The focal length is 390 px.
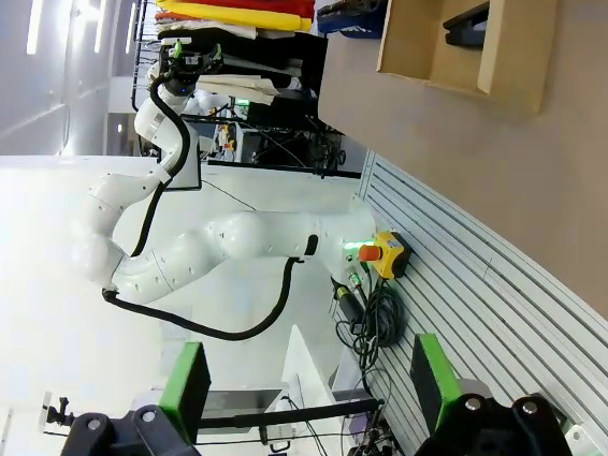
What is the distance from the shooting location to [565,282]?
1.074ft

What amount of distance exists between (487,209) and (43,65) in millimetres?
3791

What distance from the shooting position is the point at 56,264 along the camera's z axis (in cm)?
155.1

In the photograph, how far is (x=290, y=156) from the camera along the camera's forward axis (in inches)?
135.99

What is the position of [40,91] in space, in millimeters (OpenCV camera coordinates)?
(-2405, -1257, 2827)

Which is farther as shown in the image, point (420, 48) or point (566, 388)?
point (420, 48)

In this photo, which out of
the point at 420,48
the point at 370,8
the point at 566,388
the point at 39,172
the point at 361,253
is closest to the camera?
the point at 566,388

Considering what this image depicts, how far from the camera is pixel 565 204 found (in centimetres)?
33.0

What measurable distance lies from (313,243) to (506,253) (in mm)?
453

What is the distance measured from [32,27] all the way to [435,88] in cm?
332.2

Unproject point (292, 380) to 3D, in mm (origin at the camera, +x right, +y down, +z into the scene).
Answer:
(-39, 521, 1262)

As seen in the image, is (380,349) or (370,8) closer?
(370,8)

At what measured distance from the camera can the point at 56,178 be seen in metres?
1.494

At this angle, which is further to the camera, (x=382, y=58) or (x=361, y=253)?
(x=361, y=253)

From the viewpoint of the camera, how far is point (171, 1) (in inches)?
62.83

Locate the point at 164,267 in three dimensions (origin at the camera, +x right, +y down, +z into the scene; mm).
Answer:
(-292, 83, 778)

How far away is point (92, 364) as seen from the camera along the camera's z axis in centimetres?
173.5

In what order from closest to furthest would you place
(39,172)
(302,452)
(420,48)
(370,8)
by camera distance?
(420,48)
(370,8)
(302,452)
(39,172)

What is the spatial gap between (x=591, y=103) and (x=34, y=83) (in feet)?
12.205

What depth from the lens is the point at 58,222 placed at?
1510mm

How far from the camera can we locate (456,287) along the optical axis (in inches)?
26.71

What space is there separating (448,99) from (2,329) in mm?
2188

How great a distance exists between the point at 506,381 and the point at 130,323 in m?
1.680
